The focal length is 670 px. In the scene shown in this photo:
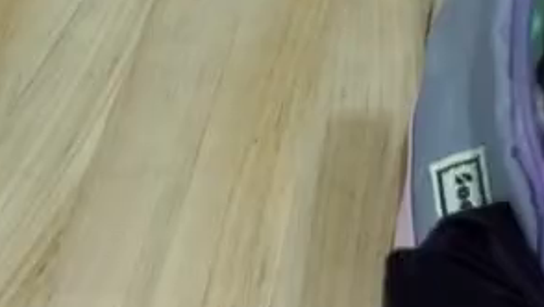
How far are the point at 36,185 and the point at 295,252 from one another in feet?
0.383

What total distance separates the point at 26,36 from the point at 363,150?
0.582ft

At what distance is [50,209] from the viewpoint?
0.297 meters

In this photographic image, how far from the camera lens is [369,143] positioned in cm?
29.2

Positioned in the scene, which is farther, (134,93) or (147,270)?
(134,93)

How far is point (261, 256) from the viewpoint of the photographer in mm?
272

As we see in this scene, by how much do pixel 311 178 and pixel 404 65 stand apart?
7.2cm

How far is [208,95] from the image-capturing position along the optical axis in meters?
0.317

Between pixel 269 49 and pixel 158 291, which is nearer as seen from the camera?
pixel 158 291

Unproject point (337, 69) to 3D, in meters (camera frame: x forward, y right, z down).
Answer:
(0.315, 0.031, -0.039)

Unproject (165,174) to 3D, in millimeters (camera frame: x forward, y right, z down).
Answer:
(298, -45, 9)

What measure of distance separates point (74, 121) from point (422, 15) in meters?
0.170

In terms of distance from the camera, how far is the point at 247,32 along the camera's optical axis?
334mm

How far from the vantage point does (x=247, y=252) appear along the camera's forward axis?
0.274 m

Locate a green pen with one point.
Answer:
(537,17)

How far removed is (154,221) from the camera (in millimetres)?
287

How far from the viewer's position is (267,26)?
0.334m

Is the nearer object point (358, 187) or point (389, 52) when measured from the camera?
point (358, 187)
